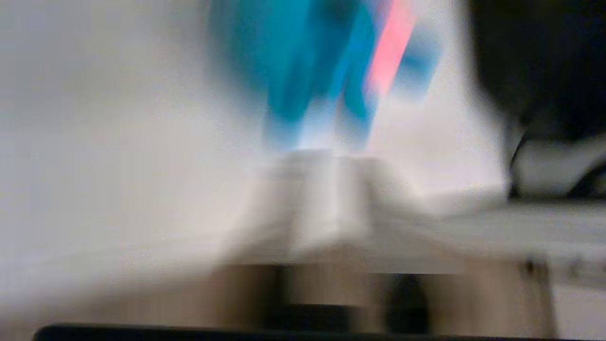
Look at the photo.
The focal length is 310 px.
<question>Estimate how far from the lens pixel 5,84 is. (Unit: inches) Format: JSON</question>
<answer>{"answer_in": 6.0}</answer>
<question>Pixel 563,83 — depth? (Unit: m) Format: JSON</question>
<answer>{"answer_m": 0.444}</answer>
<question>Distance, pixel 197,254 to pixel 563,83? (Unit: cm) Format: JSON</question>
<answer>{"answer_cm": 54.3}</answer>
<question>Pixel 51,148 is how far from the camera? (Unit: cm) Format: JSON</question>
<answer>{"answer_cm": 15.9}</answer>
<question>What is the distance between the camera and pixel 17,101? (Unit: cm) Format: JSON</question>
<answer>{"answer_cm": 15.4}</answer>
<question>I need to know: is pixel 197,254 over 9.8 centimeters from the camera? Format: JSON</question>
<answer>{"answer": true}</answer>
